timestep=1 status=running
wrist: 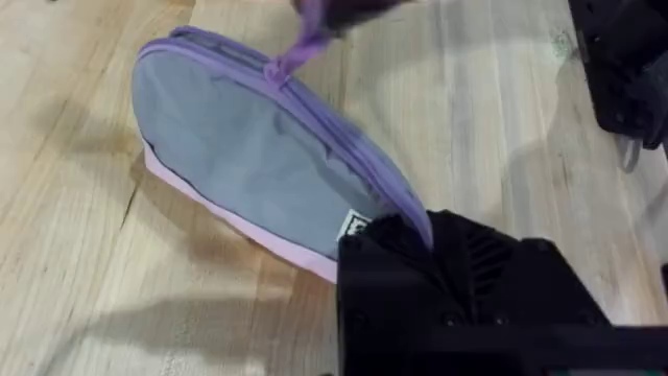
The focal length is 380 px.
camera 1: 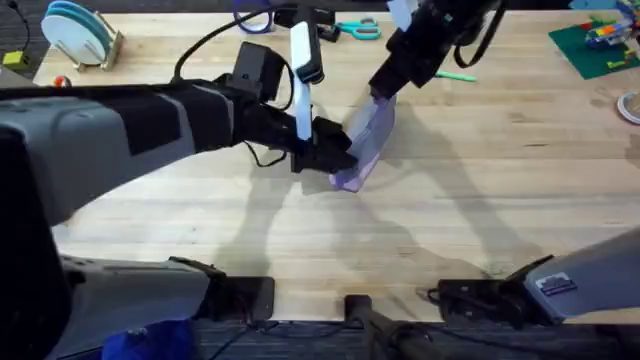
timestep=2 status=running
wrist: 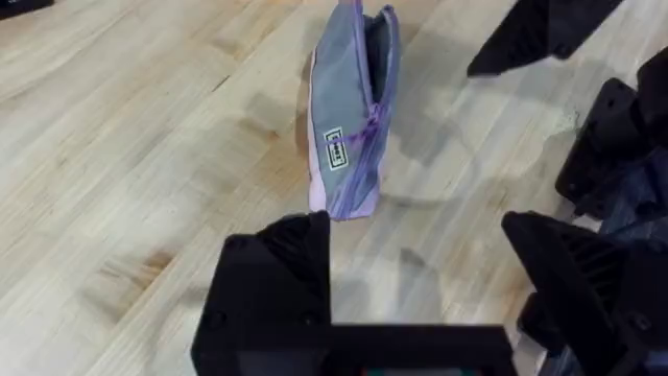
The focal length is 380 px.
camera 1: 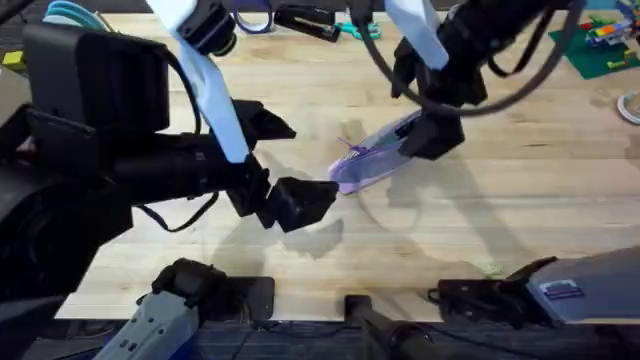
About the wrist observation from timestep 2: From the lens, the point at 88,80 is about 403 mm away.
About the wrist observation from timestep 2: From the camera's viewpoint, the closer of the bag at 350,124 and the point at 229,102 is the bag at 350,124.
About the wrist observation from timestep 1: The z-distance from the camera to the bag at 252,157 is 205 mm.
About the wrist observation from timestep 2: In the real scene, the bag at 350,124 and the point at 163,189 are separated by 197 mm, point to point.
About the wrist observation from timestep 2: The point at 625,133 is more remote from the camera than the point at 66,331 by 97 mm.
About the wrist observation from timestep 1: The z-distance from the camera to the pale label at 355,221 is 217 mm.
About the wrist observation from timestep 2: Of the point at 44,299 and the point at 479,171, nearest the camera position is the point at 44,299.
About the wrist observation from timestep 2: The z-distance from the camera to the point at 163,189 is 380 mm.
